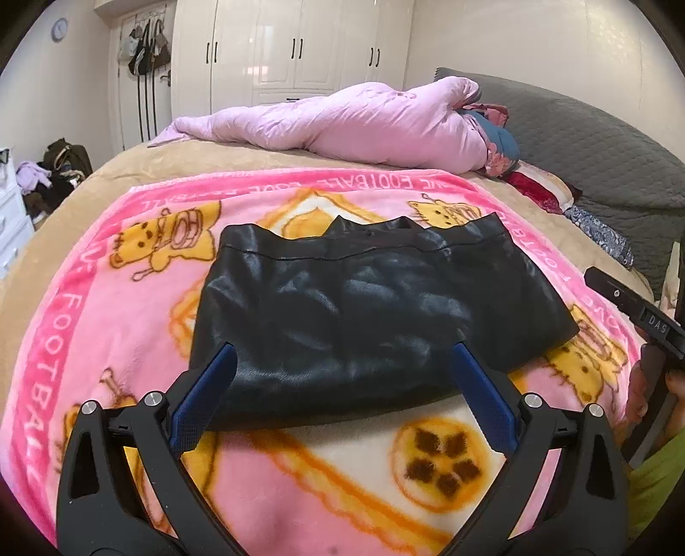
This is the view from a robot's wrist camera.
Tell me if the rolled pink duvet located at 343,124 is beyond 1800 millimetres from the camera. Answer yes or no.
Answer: no
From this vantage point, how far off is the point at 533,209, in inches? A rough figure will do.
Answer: about 30 inches
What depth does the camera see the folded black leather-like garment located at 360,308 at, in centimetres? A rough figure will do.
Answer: about 26 centimetres
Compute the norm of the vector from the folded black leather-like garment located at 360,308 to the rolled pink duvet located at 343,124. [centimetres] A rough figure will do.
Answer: about 71 centimetres
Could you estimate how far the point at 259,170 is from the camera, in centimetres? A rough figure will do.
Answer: about 64 centimetres
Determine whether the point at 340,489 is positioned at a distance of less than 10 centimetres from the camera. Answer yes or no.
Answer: no
